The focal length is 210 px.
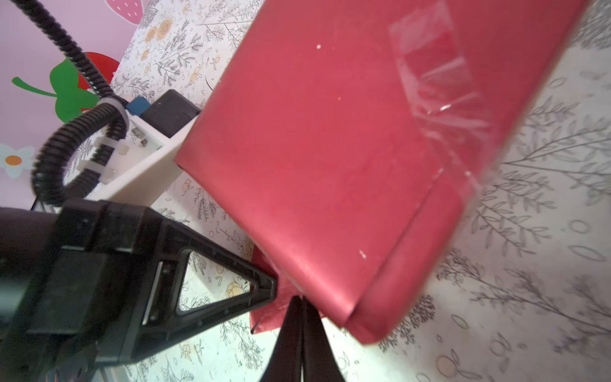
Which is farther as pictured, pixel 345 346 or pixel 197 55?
pixel 197 55

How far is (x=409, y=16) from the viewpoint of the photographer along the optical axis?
0.080 metres

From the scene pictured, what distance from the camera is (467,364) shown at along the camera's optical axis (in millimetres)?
109

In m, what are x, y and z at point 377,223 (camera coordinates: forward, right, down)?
(0.070, 0.025, 0.012)

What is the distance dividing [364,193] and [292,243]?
31 mm

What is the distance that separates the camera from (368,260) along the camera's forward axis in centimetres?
6.9

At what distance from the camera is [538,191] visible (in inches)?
4.39

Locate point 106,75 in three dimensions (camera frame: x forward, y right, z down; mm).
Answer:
(451, -412, -217)

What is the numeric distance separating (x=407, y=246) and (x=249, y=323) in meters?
0.152

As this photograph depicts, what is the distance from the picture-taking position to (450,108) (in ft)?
0.232

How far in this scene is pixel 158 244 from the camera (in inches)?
4.54

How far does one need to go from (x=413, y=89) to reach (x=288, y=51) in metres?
0.055

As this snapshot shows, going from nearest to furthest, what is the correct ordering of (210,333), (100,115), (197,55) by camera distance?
(100,115), (210,333), (197,55)

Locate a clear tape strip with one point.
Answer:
(433, 75)

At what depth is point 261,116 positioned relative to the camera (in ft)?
0.312

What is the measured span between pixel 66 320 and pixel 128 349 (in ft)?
0.116

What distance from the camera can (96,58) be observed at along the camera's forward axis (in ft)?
1.420

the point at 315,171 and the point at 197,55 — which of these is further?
the point at 197,55
